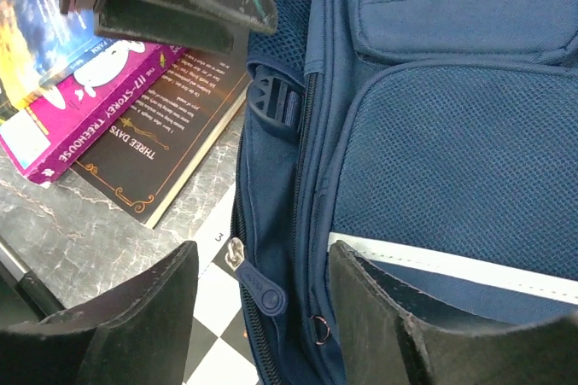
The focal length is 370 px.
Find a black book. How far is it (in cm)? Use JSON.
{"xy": [164, 128], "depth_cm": 29.3}
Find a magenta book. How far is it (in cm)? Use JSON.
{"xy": [91, 106], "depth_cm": 28.5}
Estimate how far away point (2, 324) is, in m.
0.278
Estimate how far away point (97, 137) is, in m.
0.302
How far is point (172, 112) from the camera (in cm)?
29.6
